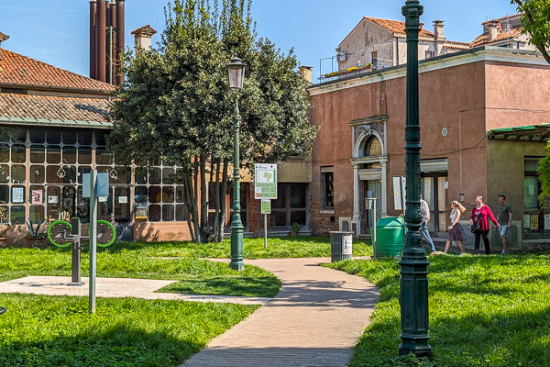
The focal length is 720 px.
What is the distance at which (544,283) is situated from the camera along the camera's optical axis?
12344mm

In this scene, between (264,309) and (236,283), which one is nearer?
(264,309)

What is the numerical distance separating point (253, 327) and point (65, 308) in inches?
111

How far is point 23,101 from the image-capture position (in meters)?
25.7

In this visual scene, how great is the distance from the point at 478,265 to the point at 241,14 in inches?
517

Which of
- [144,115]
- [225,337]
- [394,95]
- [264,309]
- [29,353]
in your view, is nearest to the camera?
[29,353]

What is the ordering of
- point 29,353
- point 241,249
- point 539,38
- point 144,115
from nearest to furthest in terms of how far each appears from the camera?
point 29,353, point 539,38, point 241,249, point 144,115

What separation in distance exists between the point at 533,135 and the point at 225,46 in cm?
1048

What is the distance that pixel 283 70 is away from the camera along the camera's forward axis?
24.6 metres

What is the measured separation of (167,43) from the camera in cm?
2380

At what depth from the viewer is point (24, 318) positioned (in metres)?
9.68

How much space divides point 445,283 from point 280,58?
1369 cm

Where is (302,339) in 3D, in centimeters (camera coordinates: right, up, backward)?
(34, -196, -903)

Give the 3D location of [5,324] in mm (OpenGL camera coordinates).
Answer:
(-3423, -1790, -9156)

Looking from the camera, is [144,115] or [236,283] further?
[144,115]

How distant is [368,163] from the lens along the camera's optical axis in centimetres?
2872

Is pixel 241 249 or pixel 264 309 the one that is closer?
pixel 264 309

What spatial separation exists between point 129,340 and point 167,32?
1749 centimetres

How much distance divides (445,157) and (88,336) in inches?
730

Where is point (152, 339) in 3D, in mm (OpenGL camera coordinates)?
(-1417, -1800, -8336)

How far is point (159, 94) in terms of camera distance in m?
23.2

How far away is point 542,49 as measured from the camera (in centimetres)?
1429

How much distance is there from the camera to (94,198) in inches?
409
